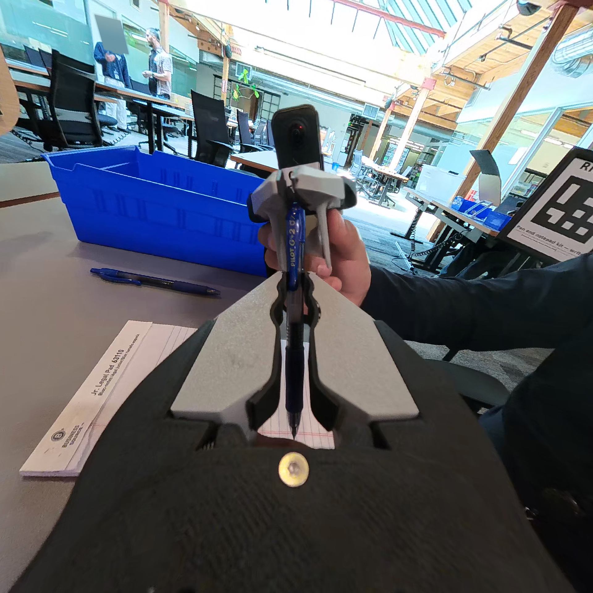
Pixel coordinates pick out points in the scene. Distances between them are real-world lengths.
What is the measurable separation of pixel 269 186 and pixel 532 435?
42.0 cm

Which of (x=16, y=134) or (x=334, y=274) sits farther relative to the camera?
(x=16, y=134)

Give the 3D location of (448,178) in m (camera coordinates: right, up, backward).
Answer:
(1.989, 1.552, -3.260)

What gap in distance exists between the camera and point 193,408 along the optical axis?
65 millimetres

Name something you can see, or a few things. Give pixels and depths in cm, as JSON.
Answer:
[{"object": "blue pen", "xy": [294, 379], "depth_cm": 13.4}, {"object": "blue plastic bin", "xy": [153, 205], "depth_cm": 30.3}, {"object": "framed black-and-white marker sign", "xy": [561, 211], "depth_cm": 77.4}, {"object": "white lined notepad", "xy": [96, 401], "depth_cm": 17.4}, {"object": "grey table", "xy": [48, 289], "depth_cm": 24.9}]

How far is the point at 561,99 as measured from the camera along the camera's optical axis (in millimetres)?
3776

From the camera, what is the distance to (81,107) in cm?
228.1

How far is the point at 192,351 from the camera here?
81 millimetres

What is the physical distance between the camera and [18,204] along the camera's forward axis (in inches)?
14.63

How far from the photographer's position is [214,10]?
16.107ft

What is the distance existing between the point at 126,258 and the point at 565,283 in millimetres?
565

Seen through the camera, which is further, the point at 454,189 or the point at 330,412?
the point at 454,189

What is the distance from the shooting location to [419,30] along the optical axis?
4909 mm

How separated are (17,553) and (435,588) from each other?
18.3cm

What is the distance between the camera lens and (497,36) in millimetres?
3879

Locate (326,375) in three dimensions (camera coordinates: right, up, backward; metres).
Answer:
(0.009, -0.024, -0.074)

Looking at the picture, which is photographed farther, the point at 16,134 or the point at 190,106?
the point at 190,106

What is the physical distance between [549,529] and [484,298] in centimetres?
25.3
